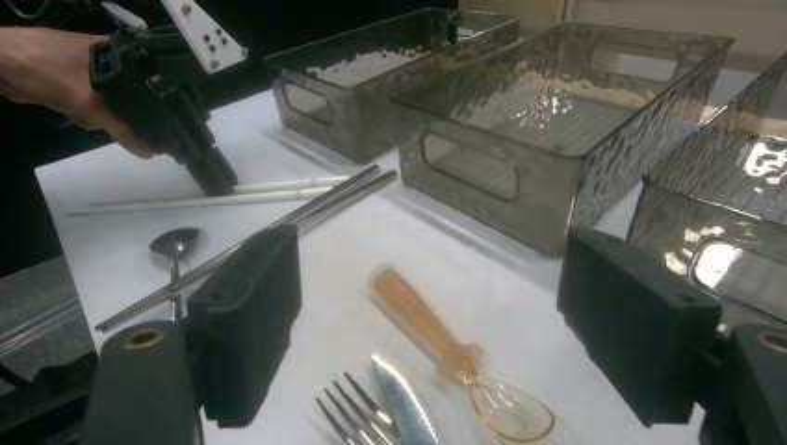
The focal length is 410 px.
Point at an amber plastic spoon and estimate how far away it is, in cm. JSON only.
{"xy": [437, 338], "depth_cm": 21.6}
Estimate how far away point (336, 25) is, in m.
1.376
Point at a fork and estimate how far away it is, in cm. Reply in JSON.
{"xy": [359, 412], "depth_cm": 19.5}
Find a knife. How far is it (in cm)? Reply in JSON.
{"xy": [403, 405], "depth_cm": 19.3}
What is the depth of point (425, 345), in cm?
22.2
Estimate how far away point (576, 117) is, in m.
0.414
